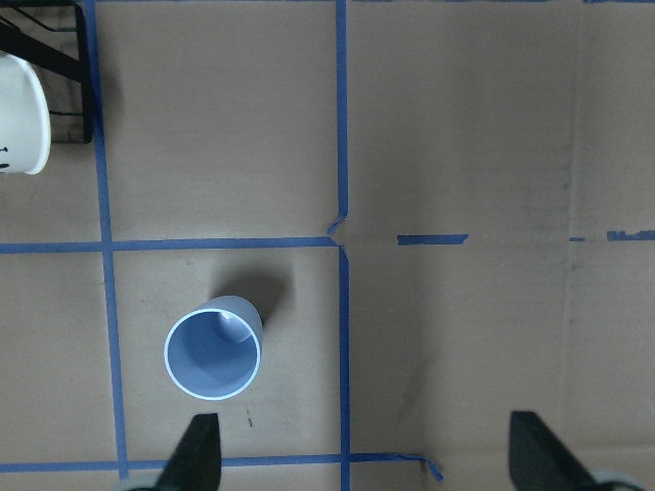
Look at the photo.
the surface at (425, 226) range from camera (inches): 19
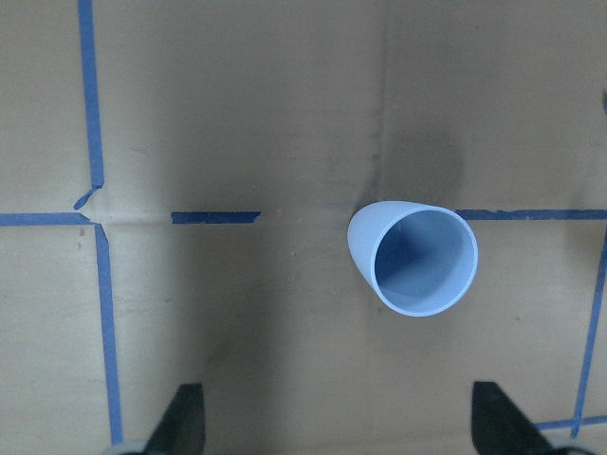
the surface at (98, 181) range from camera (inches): 14
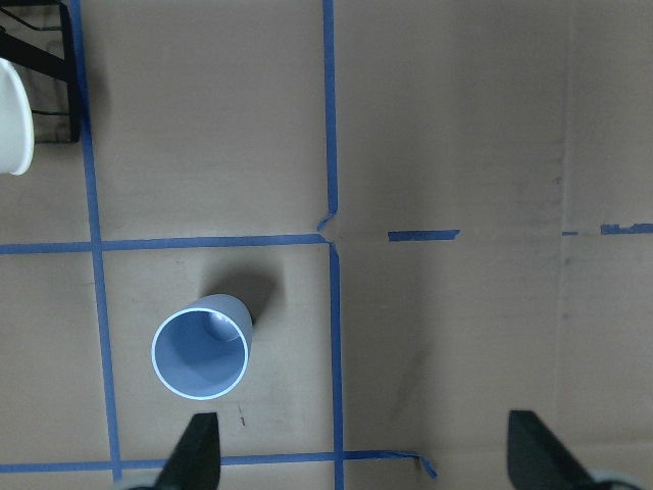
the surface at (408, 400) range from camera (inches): 20
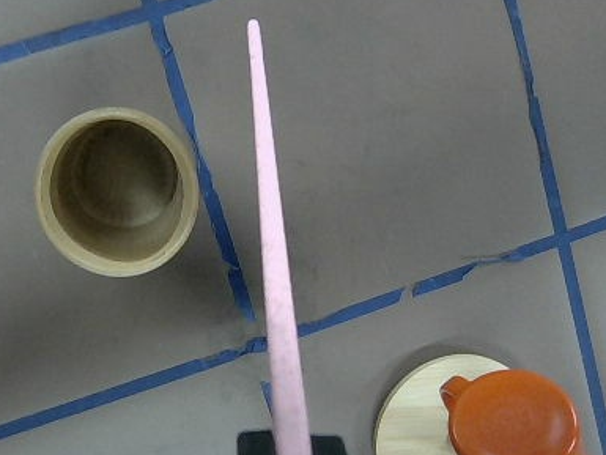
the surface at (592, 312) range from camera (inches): 22
